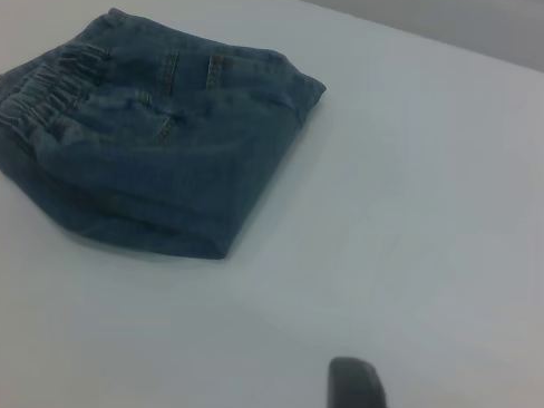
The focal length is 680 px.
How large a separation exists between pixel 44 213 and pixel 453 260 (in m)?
0.33

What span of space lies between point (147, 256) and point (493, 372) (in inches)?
10.44

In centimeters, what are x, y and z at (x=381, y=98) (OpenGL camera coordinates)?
(11.1, 10.7, -69.9)

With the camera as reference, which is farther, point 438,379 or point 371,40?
point 371,40

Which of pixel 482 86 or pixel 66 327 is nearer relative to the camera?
pixel 66 327

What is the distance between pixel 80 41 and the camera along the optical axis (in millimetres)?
674

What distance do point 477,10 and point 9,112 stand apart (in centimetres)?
53.1

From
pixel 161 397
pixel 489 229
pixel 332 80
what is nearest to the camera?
pixel 161 397

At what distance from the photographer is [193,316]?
0.49 meters

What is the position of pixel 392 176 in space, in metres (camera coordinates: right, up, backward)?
(0.108, 0.024, -0.615)

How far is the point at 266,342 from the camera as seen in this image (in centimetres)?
48.2

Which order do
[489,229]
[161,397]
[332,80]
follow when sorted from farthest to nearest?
1. [332,80]
2. [489,229]
3. [161,397]

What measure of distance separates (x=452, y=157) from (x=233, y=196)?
0.722 feet

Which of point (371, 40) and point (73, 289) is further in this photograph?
point (371, 40)

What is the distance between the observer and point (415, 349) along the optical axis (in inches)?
19.29

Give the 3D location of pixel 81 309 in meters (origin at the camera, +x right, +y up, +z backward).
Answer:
(-0.139, -0.077, -0.489)

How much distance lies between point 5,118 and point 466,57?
1.582 feet

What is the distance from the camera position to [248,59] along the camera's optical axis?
2.211 feet

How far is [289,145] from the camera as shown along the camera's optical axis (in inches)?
23.97

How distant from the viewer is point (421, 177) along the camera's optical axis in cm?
61.5

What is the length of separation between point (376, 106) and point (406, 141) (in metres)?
0.06

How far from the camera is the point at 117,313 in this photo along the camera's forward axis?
48.8 cm

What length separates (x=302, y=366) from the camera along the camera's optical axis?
0.47m
